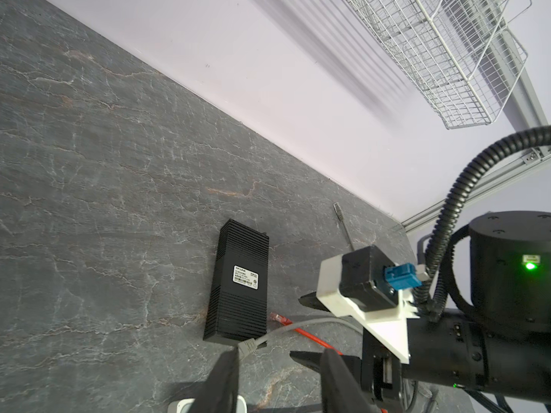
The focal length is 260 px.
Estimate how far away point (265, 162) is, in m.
0.510
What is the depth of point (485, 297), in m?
0.180
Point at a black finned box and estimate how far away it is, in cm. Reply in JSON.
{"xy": [238, 293], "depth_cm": 30.2}
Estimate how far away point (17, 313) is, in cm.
19.8
